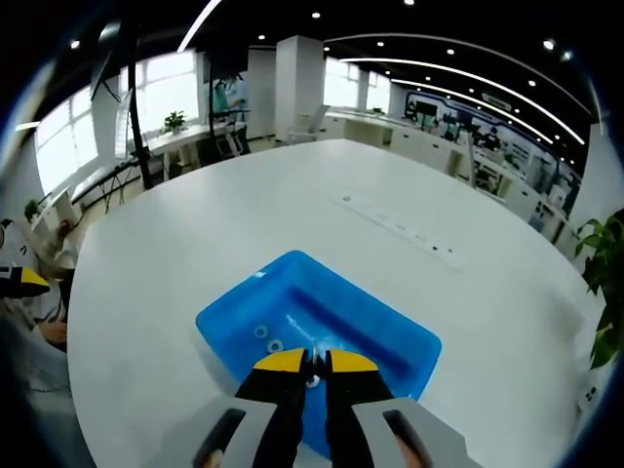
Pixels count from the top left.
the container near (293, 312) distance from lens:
20.7 centimeters
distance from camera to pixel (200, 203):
38.8 centimeters
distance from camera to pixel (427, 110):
332.9 centimeters
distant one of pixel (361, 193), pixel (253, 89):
Pixel (253, 89)
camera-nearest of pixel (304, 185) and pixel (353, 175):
Pixel (304, 185)
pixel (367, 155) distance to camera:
71.6 centimeters
